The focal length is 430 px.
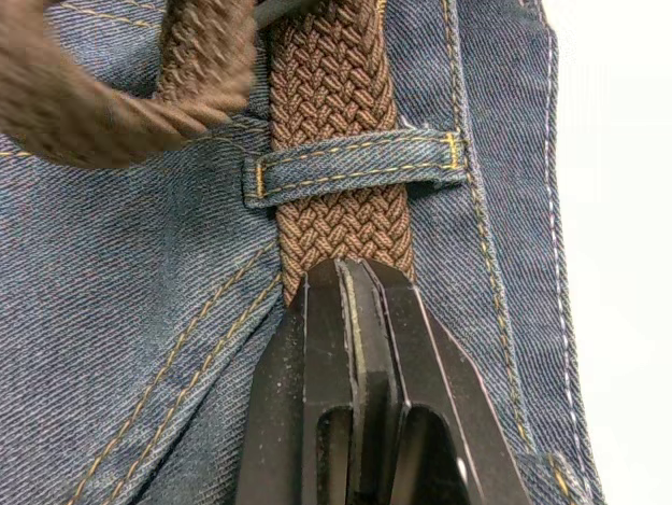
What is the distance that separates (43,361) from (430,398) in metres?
0.082

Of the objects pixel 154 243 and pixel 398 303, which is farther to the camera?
pixel 154 243

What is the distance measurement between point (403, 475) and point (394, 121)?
0.073 m

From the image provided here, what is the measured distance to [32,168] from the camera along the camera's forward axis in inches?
3.95

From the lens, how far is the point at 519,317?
98mm

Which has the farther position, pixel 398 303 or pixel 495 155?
pixel 495 155

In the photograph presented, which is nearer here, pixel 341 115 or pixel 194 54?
pixel 194 54

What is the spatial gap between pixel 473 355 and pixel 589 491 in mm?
32

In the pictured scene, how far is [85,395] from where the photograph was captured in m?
0.089

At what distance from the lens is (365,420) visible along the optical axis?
0.199 feet

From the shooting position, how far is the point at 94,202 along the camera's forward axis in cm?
10.0

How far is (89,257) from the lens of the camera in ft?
0.320

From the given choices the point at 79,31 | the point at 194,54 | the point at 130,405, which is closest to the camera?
the point at 194,54

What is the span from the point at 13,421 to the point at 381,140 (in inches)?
3.83

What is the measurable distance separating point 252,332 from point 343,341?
0.126ft

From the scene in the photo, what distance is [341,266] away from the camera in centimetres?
8.5

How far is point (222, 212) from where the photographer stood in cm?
10.4

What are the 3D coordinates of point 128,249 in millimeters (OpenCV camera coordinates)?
(-49, -1, 100)

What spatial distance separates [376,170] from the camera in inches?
3.73

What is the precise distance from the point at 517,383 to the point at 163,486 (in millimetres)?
76

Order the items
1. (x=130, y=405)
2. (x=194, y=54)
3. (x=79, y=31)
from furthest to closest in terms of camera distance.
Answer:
(x=79, y=31), (x=130, y=405), (x=194, y=54)

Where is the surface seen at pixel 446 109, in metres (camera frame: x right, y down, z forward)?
(0.028, -0.037, 0.108)

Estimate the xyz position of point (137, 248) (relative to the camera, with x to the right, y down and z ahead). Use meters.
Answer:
(-0.048, -0.001, 0.100)
